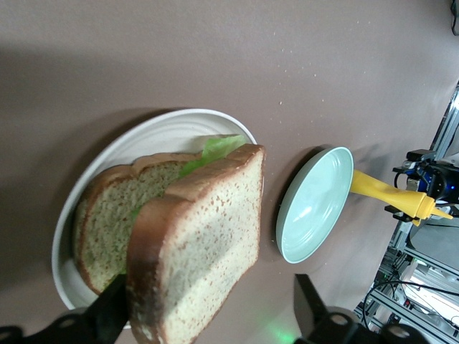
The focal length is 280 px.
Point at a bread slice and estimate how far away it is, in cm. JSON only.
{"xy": [123, 188], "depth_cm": 18.9}
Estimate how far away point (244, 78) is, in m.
0.26
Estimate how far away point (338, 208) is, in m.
0.52
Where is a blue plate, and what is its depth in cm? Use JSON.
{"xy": [316, 195], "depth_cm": 47.0}
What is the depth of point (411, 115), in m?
0.75
